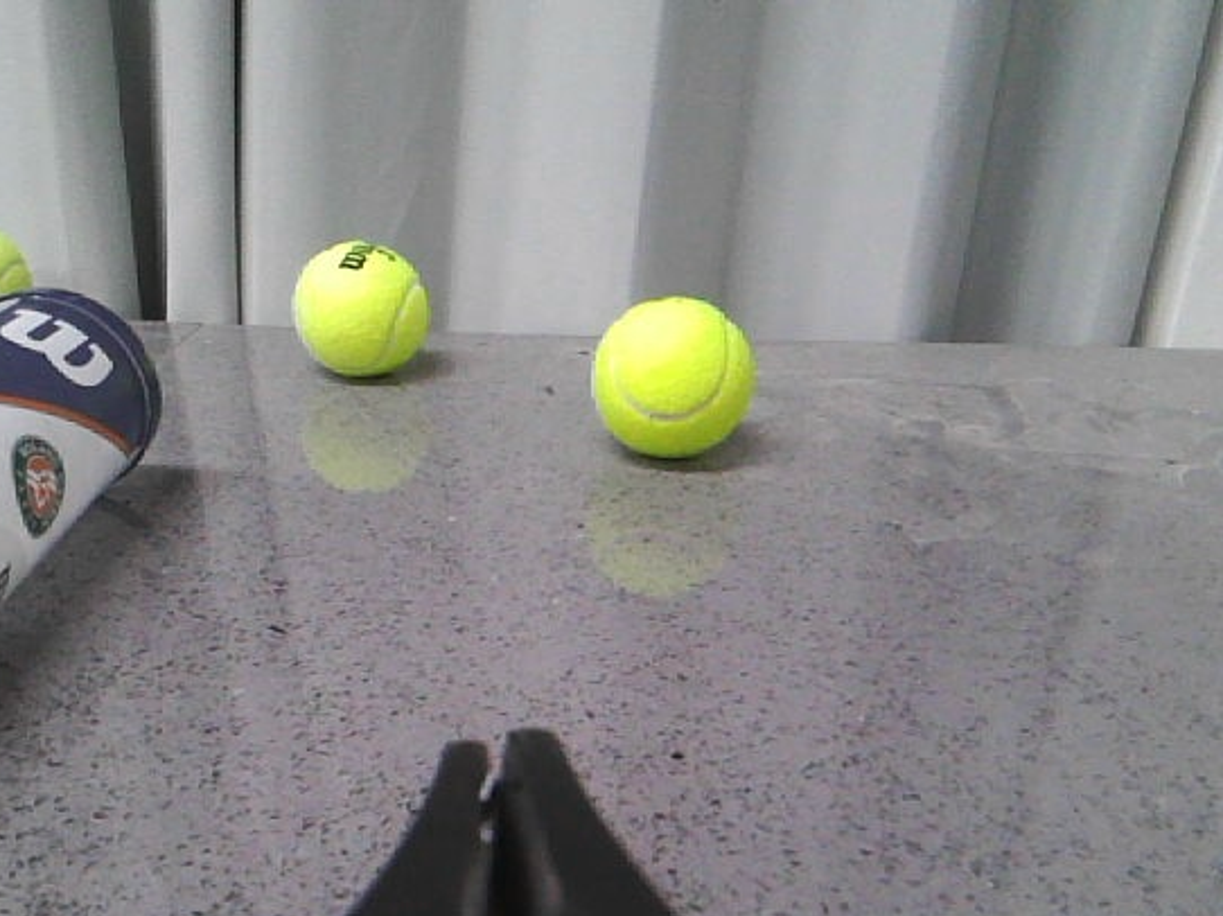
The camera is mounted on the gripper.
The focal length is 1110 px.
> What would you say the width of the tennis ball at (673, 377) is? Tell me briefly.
The span of the tennis ball at (673, 377) from edge to edge is 0.064 meters.
